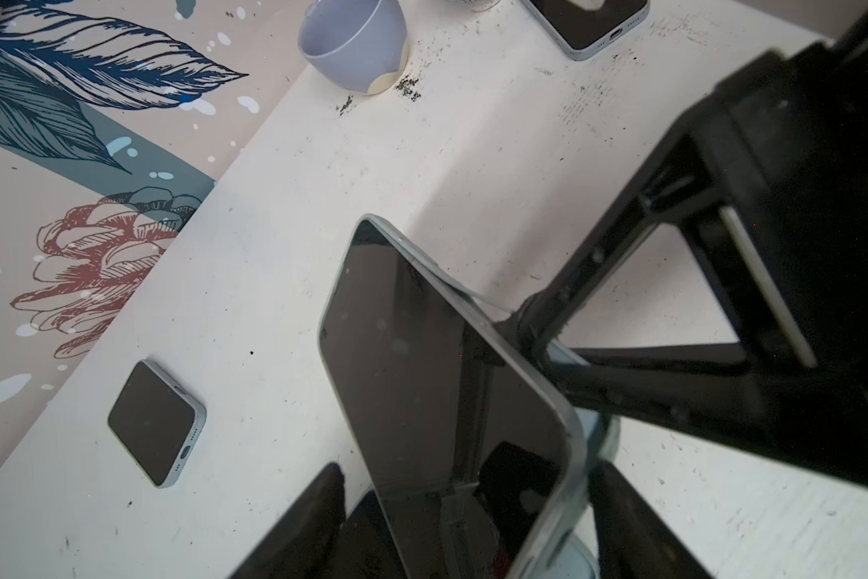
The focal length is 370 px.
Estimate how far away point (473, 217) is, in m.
0.32
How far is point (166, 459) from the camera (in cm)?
35.7
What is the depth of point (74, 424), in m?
0.47
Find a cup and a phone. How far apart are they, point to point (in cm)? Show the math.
Cup: at (373, 44), depth ≈ 37.3 cm
Phone: at (157, 416), depth ≈ 38.3 cm
Gap in the image plane ≈ 42.1 cm
Depth gap = 38.3 - 37.3 = 1.0 cm
Distance = sqrt(gap in the image plane^2 + depth gap^2) = sqrt(42.1^2 + 1.0^2) = 42.1 cm
